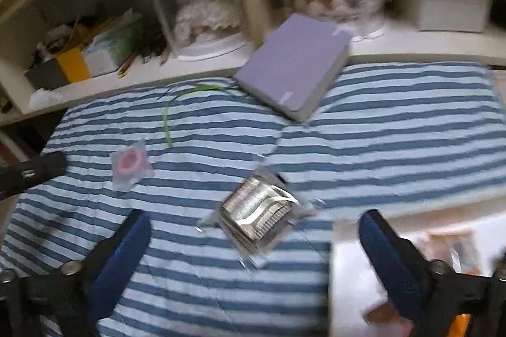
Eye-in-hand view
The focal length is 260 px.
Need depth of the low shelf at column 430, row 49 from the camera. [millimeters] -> about 328 millimeters
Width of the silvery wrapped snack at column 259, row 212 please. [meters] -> about 0.070 meters
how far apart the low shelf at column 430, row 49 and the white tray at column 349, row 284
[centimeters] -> about 35.6 centimeters
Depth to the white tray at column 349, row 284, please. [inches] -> about 7.2 inches
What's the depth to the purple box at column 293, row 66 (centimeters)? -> about 30.5 centimeters
